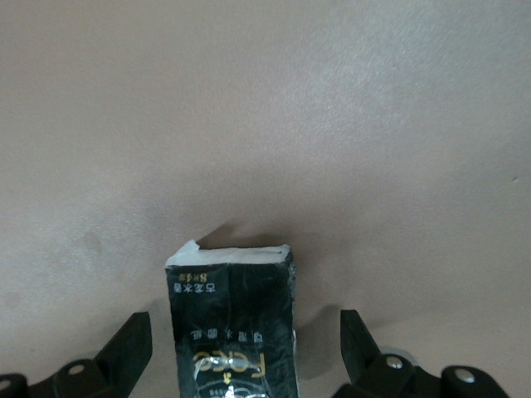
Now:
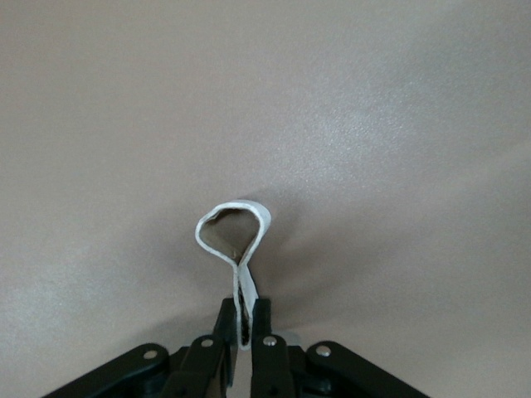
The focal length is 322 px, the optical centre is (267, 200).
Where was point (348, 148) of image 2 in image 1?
out of view
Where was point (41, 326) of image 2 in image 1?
[416, 30]
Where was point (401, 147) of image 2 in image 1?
out of view
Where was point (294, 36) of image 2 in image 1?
out of view
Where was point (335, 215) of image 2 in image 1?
out of view
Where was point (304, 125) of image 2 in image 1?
out of view
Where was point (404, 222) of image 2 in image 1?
out of view
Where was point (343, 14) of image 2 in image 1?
out of view
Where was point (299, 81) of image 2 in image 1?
out of view
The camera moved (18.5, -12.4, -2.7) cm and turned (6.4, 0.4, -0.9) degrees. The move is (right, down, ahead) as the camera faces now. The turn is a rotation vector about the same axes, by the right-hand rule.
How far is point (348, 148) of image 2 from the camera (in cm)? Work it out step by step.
Same point in image 1: out of view, so can't triangulate
Depth ≈ 15.5 cm
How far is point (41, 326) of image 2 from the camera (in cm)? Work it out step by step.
Same point in image 1: (416, 30)
Lens distortion: small
Corrected for the turn = (416, 30) rotated by (-6.4, -0.4, 0.9) degrees = (408, 76)
Disparity in x = 408 - 41 = 367 px
Pixels from centre = 408 - 267 = 141 px
Depth = (focal length × move right - pixels from centre × move ahead) / disparity = (322 × 18.5 - 141 × (-2.7)) / 367 = (5957 - (-380.7)) / 367 = 6337.7 / 367 = 17.3 cm
